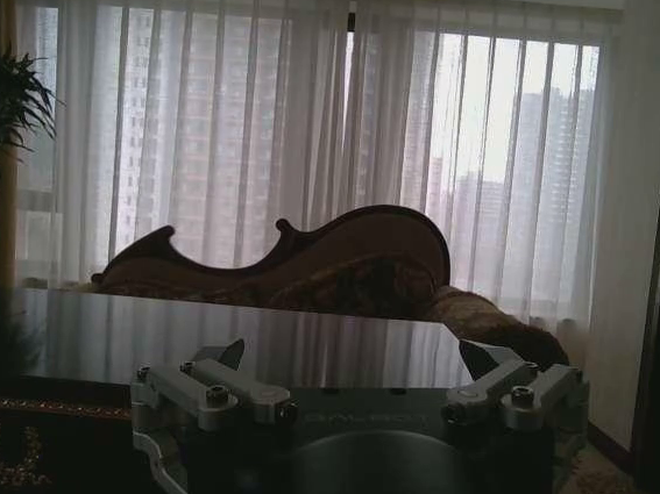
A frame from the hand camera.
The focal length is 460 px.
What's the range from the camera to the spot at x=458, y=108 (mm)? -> 2697 millimetres.
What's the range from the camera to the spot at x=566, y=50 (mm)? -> 2658 millimetres.
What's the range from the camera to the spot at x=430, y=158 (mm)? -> 2721 millimetres.
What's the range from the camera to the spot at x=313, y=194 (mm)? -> 2726 millimetres.
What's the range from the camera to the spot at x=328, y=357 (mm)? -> 665 millimetres.
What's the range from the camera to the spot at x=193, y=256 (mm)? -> 2746 millimetres.
